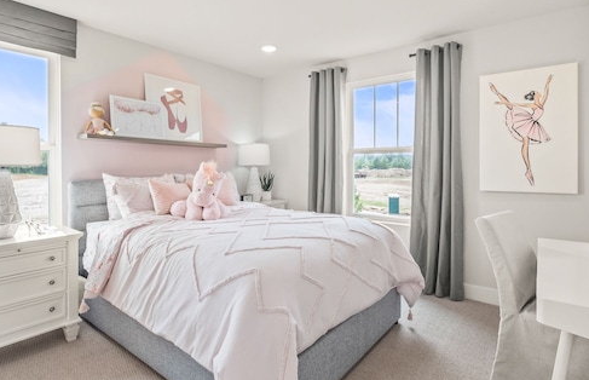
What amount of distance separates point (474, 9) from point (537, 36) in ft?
2.11

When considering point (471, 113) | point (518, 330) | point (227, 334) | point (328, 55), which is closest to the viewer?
point (227, 334)

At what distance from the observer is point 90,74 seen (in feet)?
10.1

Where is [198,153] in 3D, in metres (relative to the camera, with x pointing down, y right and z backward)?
(-0.44, -1.14, -4.05)

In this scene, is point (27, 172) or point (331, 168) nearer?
point (27, 172)

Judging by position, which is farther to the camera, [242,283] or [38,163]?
[38,163]

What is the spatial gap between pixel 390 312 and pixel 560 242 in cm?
114

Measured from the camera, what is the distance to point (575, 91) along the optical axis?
2.81 meters

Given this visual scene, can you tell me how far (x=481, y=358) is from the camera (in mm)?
2243

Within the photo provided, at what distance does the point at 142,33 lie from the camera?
10.5 feet

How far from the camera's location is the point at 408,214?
3.80 metres

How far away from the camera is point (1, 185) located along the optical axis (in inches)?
83.4

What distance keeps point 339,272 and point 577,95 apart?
8.25 feet

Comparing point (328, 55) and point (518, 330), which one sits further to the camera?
point (328, 55)

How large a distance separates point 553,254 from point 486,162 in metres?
1.51

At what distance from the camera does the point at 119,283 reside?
2.10 meters

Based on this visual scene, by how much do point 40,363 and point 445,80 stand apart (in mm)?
3851

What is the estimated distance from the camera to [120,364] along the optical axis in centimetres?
207

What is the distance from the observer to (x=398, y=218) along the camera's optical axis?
3.83 metres

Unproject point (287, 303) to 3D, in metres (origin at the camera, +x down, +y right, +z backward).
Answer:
(0.49, -0.03, -1.50)

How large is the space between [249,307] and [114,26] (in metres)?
2.92

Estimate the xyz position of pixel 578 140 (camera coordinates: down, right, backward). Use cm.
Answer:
(-39, 227, -283)

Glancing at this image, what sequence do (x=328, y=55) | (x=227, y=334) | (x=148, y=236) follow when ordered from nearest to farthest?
1. (x=227, y=334)
2. (x=148, y=236)
3. (x=328, y=55)
